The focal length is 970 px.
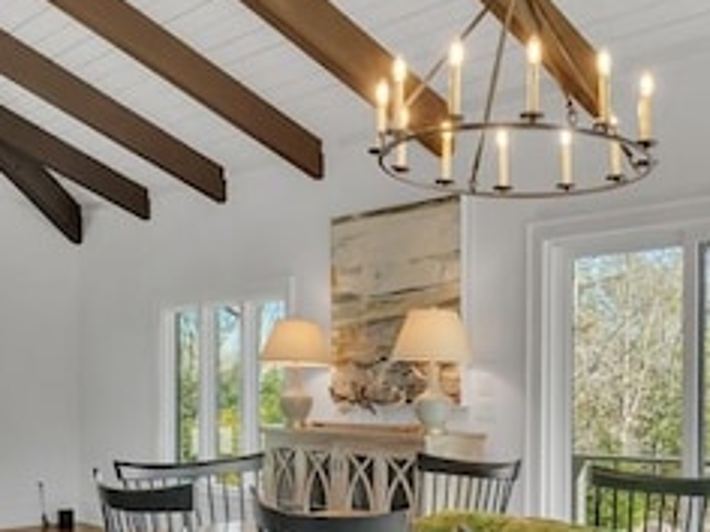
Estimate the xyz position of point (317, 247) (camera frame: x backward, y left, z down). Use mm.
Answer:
(-6675, 211, -97)

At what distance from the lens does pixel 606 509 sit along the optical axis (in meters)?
4.28

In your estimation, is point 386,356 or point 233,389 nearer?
point 386,356

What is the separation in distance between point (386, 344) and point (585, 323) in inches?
58.0

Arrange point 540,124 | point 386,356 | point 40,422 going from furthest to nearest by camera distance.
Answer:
point 40,422
point 386,356
point 540,124

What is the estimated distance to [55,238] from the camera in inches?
379

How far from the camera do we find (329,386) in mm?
6486

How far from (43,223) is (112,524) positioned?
7.12 m

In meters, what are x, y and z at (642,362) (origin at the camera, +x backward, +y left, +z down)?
(-4.64, -1.42, 0.47)

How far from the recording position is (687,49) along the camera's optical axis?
14.4 ft

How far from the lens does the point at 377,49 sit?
16.8 ft

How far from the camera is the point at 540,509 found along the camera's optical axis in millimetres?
4997

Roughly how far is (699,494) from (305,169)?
4.18 meters

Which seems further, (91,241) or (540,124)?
(91,241)

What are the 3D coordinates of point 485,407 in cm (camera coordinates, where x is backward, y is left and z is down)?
(-536, -73, 79)

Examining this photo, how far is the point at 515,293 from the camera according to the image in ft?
17.2

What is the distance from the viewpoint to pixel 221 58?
5923 millimetres

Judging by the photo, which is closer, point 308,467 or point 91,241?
point 308,467

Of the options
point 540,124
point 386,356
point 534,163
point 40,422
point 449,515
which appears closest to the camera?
point 540,124

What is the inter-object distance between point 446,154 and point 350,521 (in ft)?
3.50

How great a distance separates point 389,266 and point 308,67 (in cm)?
120

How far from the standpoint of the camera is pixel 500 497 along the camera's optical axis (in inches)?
144

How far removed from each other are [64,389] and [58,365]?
22 centimetres
